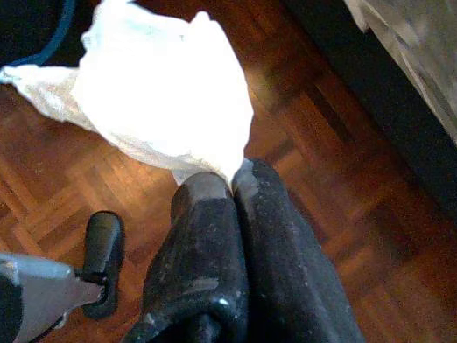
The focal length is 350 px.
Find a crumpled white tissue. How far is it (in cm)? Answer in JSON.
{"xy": [154, 97], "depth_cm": 9.4}
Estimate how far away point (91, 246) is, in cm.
62.4
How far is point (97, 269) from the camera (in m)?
0.595
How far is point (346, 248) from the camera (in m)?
0.667
